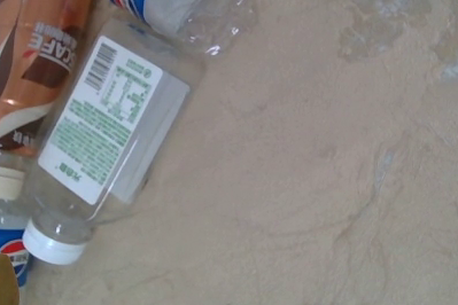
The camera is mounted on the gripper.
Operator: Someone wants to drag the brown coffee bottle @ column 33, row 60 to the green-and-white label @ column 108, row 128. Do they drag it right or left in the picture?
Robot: right
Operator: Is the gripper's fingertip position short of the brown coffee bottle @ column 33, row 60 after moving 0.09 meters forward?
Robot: yes
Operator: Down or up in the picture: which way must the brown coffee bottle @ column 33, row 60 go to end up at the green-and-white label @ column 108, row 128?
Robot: down
